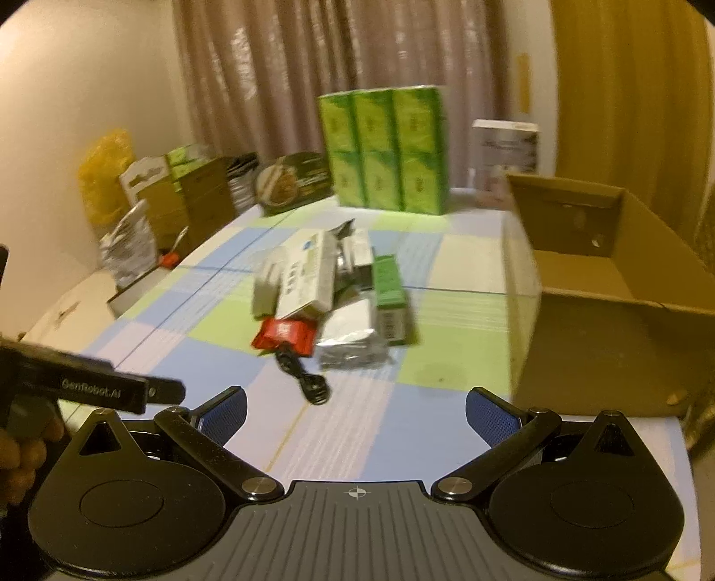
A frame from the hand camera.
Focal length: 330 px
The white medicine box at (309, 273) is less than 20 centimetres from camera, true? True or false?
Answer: false
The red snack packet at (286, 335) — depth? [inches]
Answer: 14.2 inches
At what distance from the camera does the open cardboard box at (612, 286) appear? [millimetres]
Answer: 386 millimetres
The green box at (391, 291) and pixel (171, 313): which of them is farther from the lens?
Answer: pixel (171, 313)
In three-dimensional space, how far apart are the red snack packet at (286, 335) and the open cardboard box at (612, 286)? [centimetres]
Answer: 45.9 centimetres
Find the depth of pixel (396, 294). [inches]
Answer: 13.2 inches
